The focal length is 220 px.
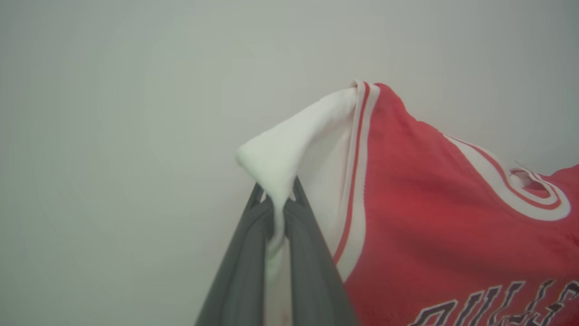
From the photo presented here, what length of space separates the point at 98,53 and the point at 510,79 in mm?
484

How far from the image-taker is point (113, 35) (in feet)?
0.787

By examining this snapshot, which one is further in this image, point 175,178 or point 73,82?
point 73,82

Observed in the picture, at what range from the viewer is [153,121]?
0.211 m

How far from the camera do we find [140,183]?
0.213 meters

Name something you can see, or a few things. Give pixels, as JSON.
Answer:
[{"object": "garment", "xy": [434, 217]}]

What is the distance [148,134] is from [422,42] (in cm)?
30.3

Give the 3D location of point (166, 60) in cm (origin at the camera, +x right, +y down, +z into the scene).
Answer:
(-12.7, -9.9, 22.7)

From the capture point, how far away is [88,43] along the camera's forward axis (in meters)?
0.240

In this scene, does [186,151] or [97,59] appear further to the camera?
[97,59]

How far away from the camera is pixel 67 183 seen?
0.689ft

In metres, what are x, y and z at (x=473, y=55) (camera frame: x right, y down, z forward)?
(0.211, -0.113, 0.241)

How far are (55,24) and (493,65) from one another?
0.508 m

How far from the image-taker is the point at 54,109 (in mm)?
246

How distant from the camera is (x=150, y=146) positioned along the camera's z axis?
0.700ft

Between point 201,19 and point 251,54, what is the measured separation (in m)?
0.064

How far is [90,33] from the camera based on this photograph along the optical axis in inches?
9.38
